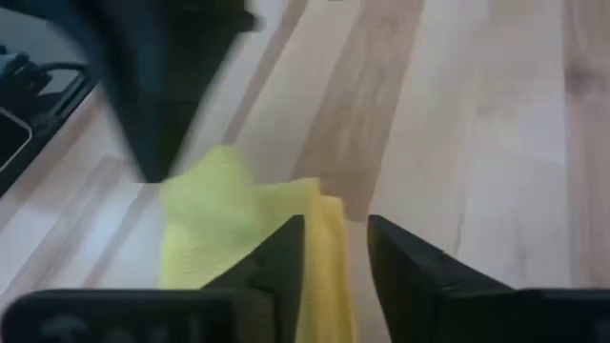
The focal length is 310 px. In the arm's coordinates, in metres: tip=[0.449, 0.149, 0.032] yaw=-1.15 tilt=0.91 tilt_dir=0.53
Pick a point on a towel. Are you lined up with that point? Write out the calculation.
Towel: at (329, 277)
Where the gripper would land if it went straight down: (340, 258)
Gap right in the picture ≈ -0.006 m
Gap up in the picture ≈ -0.008 m
Picture right, in the arm's axes = (cos(yaw), sin(yaw)) = (cos(-1.15), sin(-1.15)) = (0.408, -0.913)
Picture up, in the arm's axes = (-sin(yaw), cos(yaw)) = (0.913, 0.408)
Move = gap right × picture right + gap up × picture up = -0.006 × (0.408, -0.913) + (-0.008) × (0.913, 0.408) = (-0.010, 0.002) m
Target = tip + move = (0.449, 0.149) + (-0.010, 0.002) = (0.439, 0.151) m
Distance to move = √((-0.010)² + 0.002²) = 0.010 m
Lined up (within 0.02 m)? 0.010 < 0.02, so yes
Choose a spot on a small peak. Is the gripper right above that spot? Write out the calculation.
Small peak: at (224, 167)
Where the gripper would land if it went straight down: (340, 258)
Gap right in the picture ≈ -0.064 m
Gap up in the picture ≈ 0.055 m
Picture right, in the arm's axes = (cos(yaw), sin(yaw)) = (cos(-1.15), sin(-1.15)) = (0.408, -0.913)
Picture up, in the arm's axes = (-sin(yaw), cos(yaw)) = (0.913, 0.408)
Move = gap right × picture right + gap up × picture up = -0.064 × (0.408, -0.913) + 0.055 × (0.913, 0.408) = (0.024, 0.081) m
Target = tip + move = (0.449, 0.149) + (0.024, 0.081) = (0.473, 0.230) m
Distance to move = √(0.024² + 0.081²) = 0.084 m
Lined up (within 0.02 m)? 0.084 ≥ 0.02, so no
